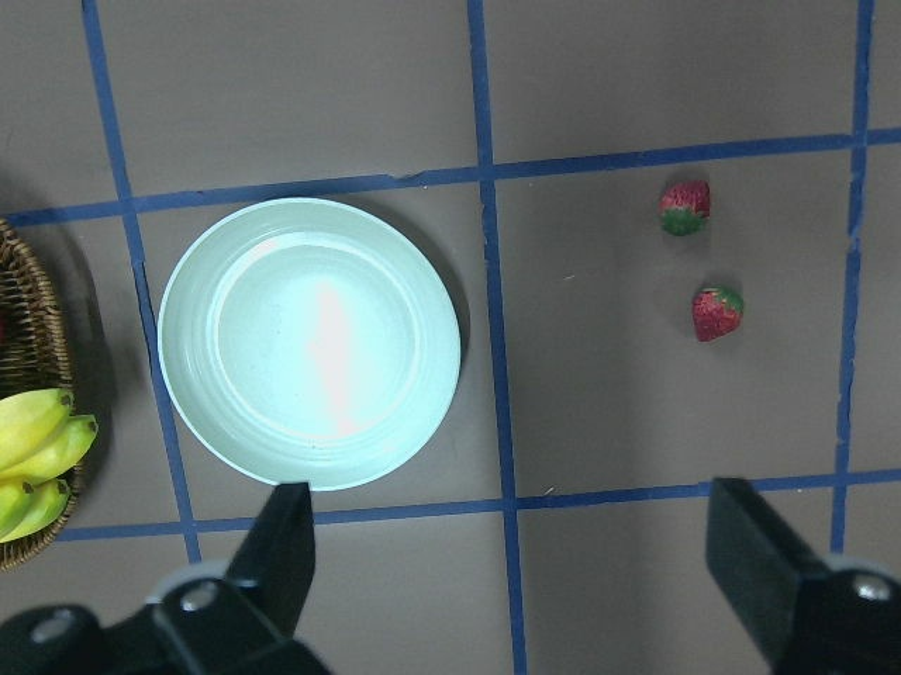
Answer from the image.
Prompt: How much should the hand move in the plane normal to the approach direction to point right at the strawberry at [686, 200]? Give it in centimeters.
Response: 11.9 centimeters right / 6.9 centimeters up.

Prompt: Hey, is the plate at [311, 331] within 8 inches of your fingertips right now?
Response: No.

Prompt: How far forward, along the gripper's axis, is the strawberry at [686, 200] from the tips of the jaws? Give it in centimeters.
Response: 26.5 centimeters.

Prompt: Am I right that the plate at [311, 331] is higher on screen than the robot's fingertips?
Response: Yes.

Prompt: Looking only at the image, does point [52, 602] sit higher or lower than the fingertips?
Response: Lower.

